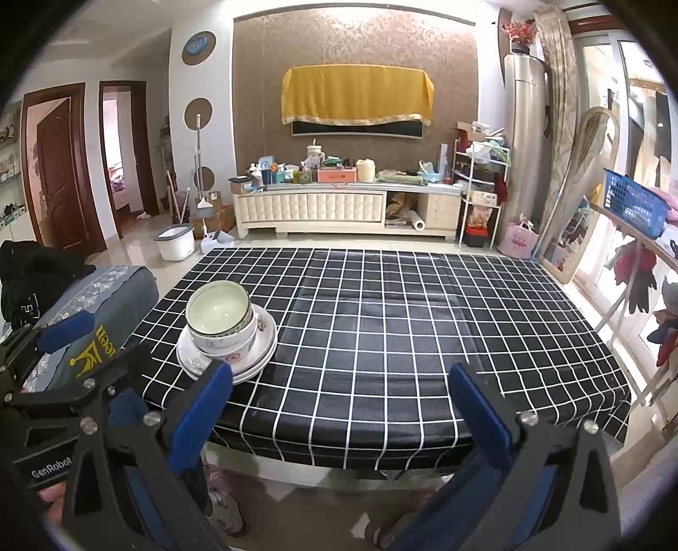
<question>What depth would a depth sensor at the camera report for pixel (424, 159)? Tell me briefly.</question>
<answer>Close to 1.84 m.</answer>
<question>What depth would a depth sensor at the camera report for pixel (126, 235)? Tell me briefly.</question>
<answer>Close to 2.30 m.</answer>
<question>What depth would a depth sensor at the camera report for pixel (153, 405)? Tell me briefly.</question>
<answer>Close to 0.31 m.</answer>
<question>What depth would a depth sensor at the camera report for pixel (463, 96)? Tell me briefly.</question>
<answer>Close to 1.50 m.</answer>
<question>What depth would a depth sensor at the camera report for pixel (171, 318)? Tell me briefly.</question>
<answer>Close to 0.49 m.</answer>
